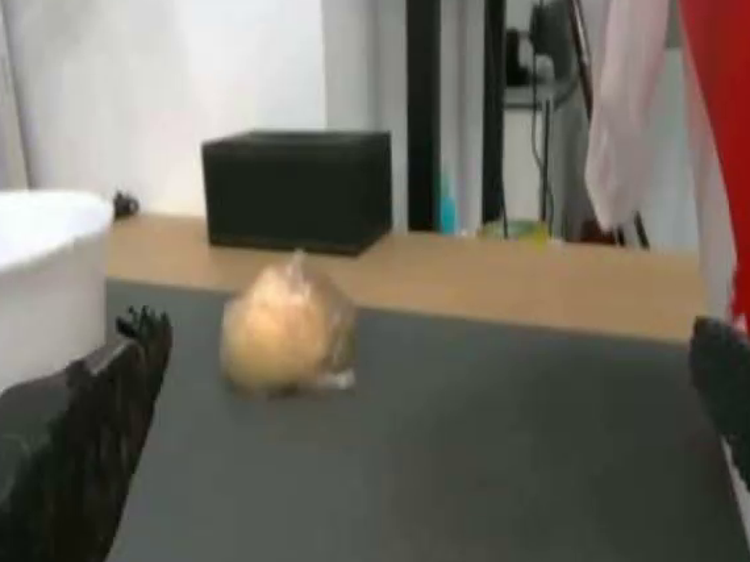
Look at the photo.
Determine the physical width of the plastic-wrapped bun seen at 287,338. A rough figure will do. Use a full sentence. Edge to edge, the plastic-wrapped bun seen at 287,338 spans 9 centimeters.
